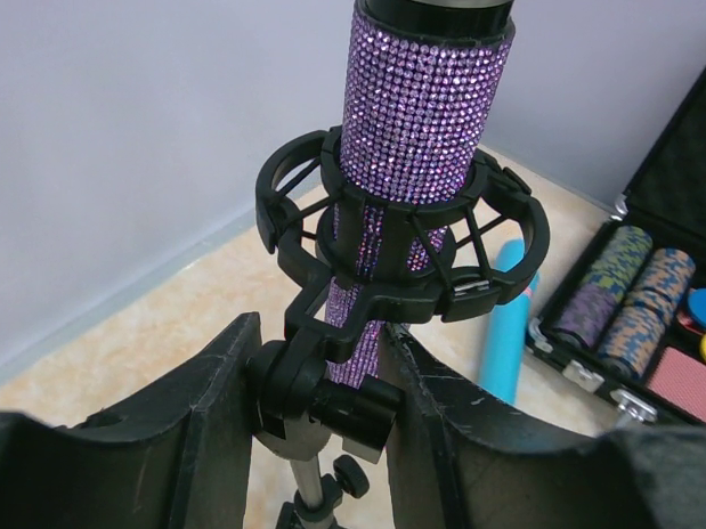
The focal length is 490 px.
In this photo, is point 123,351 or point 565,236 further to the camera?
point 565,236

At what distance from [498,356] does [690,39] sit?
394 mm

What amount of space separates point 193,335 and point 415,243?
38.5 cm

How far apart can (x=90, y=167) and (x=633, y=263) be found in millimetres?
534

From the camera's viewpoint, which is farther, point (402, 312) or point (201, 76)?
point (201, 76)

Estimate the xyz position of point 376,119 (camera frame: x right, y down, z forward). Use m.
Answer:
(0.006, -0.038, 0.129)

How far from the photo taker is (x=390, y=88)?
0.122 meters

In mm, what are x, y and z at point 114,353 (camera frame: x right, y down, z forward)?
(-232, 87, 462)

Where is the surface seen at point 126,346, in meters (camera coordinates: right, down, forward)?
(-0.224, 0.080, 0.469)

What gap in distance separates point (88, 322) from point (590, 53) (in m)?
0.653

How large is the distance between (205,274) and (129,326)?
0.315ft

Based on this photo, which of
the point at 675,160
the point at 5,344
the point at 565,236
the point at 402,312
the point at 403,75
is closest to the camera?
the point at 403,75

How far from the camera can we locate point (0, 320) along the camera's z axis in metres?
0.438

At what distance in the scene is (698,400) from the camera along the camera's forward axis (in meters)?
0.444

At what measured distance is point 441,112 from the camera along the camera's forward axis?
124mm

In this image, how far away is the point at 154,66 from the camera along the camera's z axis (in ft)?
1.368

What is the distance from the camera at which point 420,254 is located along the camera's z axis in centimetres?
15.0

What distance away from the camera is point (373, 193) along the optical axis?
142 millimetres

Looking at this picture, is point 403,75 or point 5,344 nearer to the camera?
point 403,75

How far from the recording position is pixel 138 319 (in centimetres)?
48.9

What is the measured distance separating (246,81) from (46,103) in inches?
7.86

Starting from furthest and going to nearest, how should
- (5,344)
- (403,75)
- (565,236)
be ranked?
(565,236) > (5,344) > (403,75)

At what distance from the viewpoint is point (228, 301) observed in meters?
0.510
